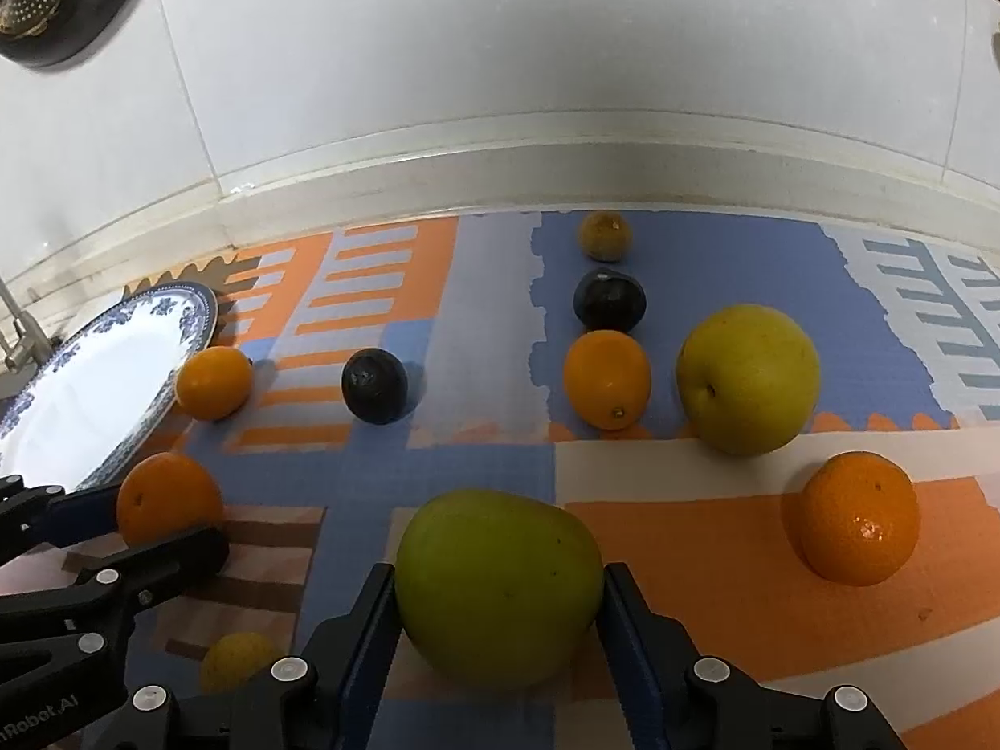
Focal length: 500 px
[request] Give your best guess for how wide the big green fruit @ 498,579 is. Measure in centimetres. No need to be exact. Return JSON.
[reply] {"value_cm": 4}
[request] For this image, determine the depth of the big green fruit @ 498,579. Measure in centimetres. No need to be exact. Return JSON.
[reply] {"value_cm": 9}
